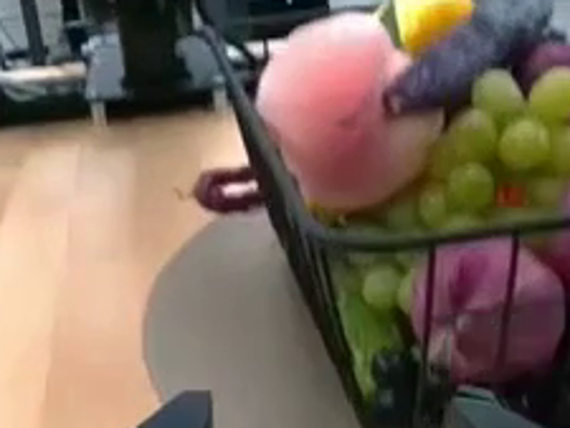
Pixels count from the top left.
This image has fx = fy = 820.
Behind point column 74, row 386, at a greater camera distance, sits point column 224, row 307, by 0.059 meters.
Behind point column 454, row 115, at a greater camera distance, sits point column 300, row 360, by 0.064 meters.
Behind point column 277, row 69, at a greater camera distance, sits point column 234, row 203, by 0.094 meters.
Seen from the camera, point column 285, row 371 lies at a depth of 0.388 meters.
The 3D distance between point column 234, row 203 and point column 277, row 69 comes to 0.111 meters.
